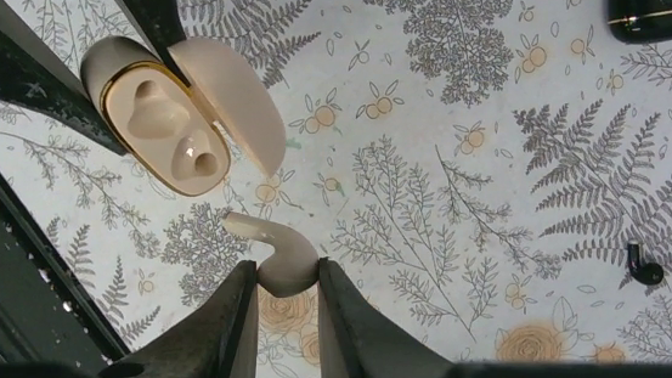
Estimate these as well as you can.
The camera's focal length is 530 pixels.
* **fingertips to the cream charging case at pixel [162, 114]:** 0.056m
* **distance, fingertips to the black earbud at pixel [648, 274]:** 0.295m
